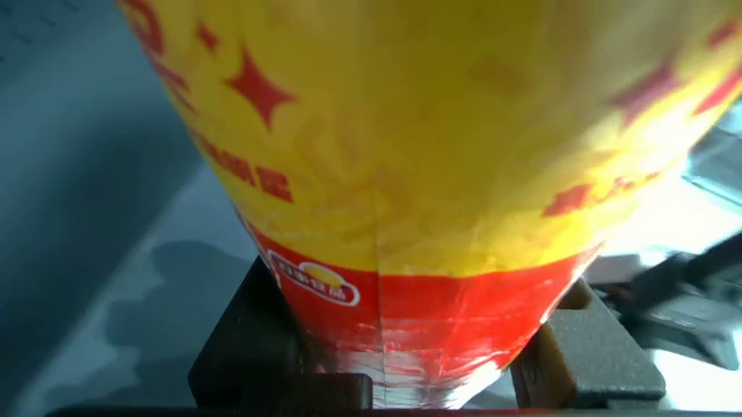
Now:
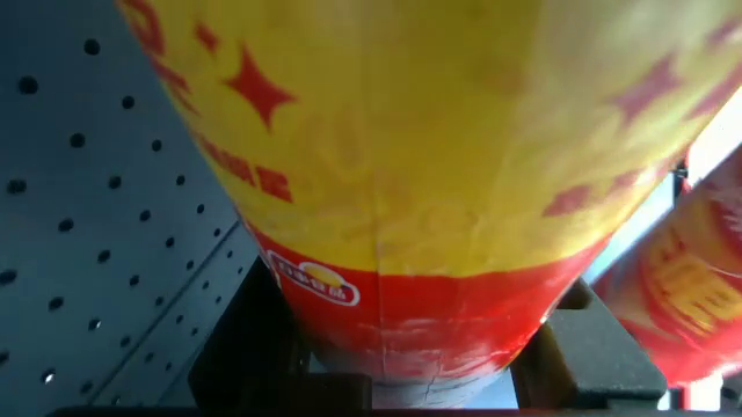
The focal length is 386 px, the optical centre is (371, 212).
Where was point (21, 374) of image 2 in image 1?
out of view
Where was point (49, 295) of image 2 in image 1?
out of view
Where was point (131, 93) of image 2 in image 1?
out of view
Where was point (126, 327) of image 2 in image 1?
out of view
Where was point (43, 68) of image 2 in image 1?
out of view
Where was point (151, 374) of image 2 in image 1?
out of view
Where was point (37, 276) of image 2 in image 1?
out of view
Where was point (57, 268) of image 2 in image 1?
out of view
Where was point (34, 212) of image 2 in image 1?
out of view
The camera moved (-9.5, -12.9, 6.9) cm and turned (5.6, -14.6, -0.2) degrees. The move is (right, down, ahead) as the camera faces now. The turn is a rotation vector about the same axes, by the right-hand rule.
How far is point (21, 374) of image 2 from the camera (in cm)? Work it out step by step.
In image 1: out of view, so can't triangulate
Depth by eye ≈ 15.8 cm
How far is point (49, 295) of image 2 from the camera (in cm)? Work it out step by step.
In image 1: out of view, so can't triangulate
Depth by eye ≈ 15.7 cm
